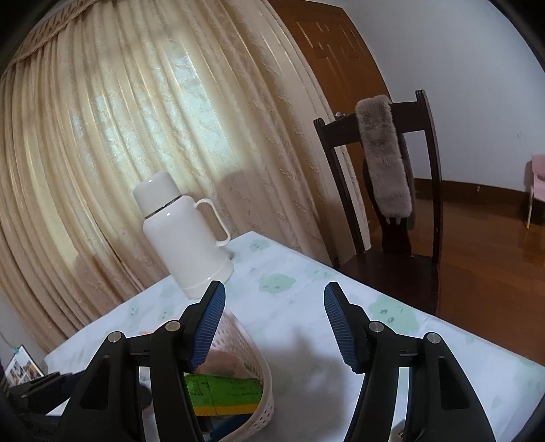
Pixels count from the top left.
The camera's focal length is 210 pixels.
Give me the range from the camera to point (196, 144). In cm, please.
The camera is 82.7 centimeters from point (196, 144).
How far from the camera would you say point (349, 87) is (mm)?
Roughly 1264 millimeters from the viewpoint.
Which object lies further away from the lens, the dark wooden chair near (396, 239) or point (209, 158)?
The farther one is point (209, 158).
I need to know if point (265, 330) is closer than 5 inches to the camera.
No
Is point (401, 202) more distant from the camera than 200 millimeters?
Yes
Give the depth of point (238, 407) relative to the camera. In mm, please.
The camera is 125 millimeters from point (238, 407).
